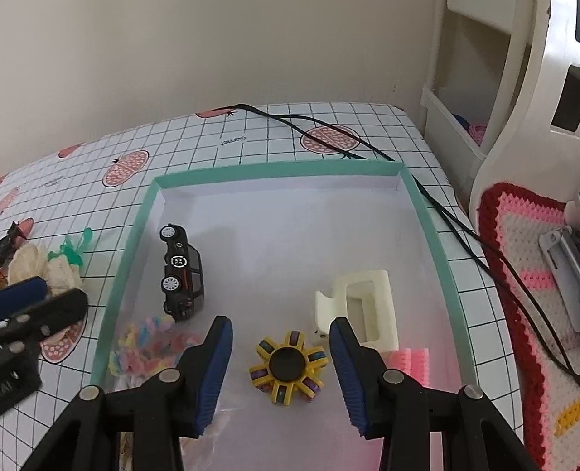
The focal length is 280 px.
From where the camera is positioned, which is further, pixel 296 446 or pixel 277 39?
pixel 277 39

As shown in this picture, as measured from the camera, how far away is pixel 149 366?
0.460 ft

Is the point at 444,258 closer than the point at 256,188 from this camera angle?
Yes

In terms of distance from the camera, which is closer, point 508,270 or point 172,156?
point 508,270

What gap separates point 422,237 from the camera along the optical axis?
212 mm

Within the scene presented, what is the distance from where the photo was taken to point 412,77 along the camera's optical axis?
0.37 meters

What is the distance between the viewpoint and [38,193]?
291 mm

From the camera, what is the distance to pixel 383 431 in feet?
0.20

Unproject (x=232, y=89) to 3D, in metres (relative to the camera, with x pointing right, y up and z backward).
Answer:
(-0.094, 0.247, -0.418)

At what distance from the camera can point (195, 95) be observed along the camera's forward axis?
0.41m

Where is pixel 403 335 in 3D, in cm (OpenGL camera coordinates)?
(7.6, -6.6, -16.7)

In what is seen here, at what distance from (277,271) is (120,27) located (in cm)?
44.5

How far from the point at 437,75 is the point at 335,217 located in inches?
13.03

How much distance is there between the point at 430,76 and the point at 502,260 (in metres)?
0.32

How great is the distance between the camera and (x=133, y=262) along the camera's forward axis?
0.648ft

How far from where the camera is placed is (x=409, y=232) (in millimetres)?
217

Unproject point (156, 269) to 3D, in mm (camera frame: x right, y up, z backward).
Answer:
(-109, -28, -208)

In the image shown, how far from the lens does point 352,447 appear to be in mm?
125

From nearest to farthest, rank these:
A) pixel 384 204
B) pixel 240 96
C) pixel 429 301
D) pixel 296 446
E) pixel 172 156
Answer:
pixel 296 446 → pixel 429 301 → pixel 384 204 → pixel 172 156 → pixel 240 96

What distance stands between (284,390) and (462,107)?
47.3 cm

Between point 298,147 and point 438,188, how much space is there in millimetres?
158

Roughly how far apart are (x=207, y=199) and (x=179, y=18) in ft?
1.02

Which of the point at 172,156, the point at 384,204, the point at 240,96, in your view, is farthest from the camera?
the point at 240,96
